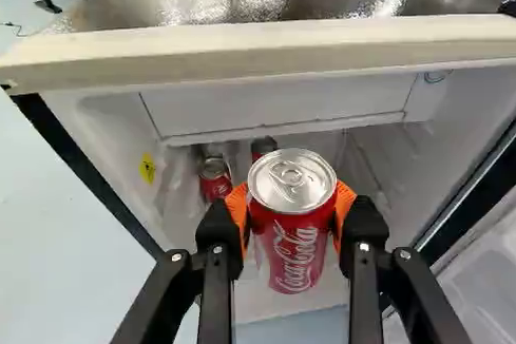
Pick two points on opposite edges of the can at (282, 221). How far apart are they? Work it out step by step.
Real span ≈ 5.1 cm
Edges: (251, 221), (330, 221)
Span in pixels = 330 − 251 = 79 px
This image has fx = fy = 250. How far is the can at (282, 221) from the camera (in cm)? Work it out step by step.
Depth = focal length × real span / span in pixels = 250 × 5.1 / 79 = 16.1 cm
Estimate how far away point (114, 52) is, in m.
0.163
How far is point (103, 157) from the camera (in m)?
0.218
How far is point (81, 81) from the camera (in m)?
0.168
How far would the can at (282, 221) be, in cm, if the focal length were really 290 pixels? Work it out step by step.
Depth = focal length × real span / span in pixels = 290 × 5.1 / 79 = 18.7 cm
